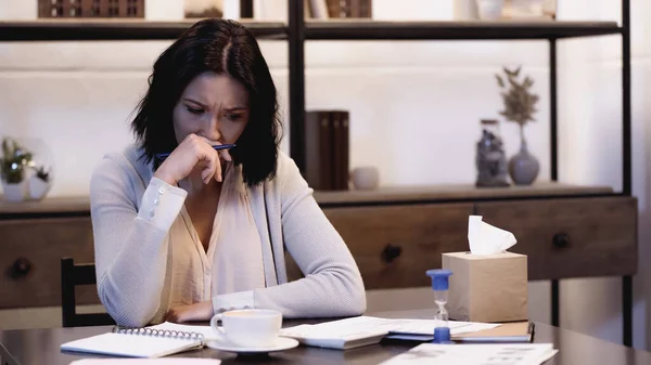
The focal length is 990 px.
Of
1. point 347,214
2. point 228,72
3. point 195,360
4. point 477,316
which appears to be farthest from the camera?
point 347,214

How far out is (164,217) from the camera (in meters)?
1.74

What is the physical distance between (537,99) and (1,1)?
5.95 ft

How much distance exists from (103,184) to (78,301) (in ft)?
2.94

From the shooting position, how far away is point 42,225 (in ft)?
9.09

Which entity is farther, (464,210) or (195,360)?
(464,210)

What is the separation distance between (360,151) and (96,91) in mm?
935

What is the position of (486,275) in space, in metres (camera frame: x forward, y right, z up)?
(1.55, 0.25, -0.15)

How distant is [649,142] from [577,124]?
12.7 inches

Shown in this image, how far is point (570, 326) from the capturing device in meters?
3.77

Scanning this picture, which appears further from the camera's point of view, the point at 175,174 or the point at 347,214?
the point at 347,214

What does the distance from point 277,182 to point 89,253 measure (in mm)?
937

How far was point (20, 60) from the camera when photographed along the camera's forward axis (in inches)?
127

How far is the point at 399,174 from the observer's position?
356cm

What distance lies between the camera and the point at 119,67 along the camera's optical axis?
3289mm

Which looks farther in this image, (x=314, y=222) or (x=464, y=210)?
(x=464, y=210)

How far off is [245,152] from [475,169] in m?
1.58

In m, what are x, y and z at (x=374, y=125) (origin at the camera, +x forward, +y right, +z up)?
(3.53, 0.18, 0.20)

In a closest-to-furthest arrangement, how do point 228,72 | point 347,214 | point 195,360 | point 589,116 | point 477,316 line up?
point 195,360, point 477,316, point 228,72, point 347,214, point 589,116

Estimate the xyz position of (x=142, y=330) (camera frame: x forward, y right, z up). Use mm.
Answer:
(1489, -275, -223)

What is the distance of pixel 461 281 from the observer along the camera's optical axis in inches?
61.7

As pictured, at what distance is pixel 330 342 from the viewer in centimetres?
140

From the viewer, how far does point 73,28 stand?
2.85m
